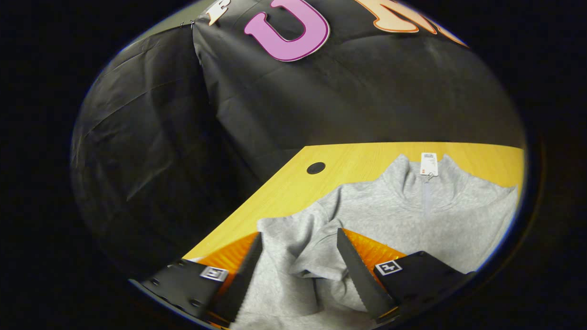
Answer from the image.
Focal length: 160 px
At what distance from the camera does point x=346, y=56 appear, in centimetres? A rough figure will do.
Estimated at 27 cm.
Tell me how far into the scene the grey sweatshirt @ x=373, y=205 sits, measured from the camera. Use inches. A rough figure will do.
About 8 in from the camera.
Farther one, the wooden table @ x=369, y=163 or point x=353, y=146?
Point x=353, y=146 lies farther out.
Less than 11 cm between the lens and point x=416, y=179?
No.
